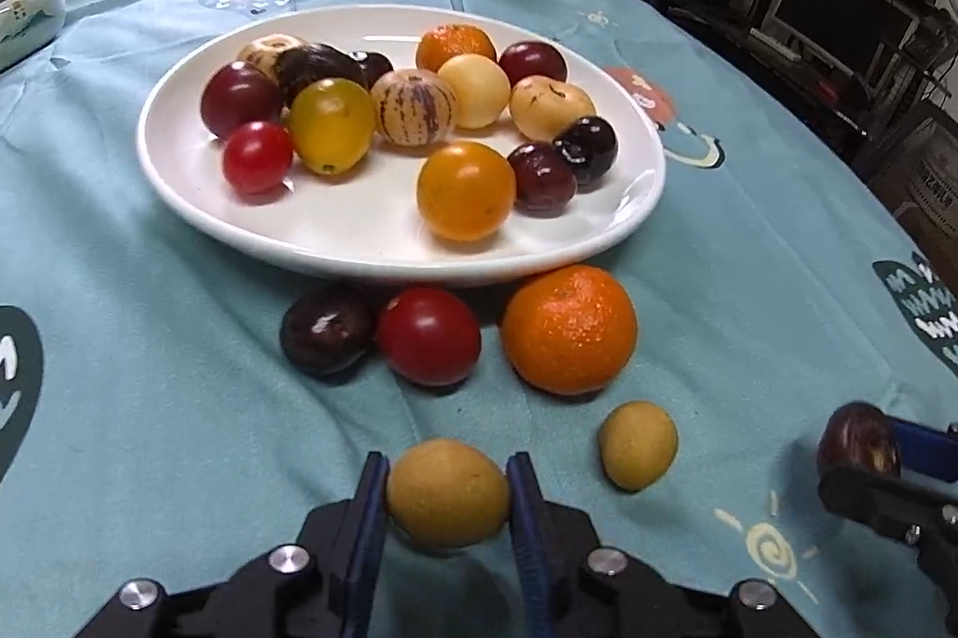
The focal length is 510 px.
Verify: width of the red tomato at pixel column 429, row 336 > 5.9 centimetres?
no
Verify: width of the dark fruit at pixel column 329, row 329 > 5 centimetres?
no
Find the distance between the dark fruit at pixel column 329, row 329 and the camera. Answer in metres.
about 0.148 metres
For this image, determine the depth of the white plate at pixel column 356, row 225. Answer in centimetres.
about 19.6 centimetres
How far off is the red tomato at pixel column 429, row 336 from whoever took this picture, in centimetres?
about 14.7 centimetres
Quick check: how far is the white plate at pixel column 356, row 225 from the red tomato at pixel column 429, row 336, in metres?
about 0.073 metres
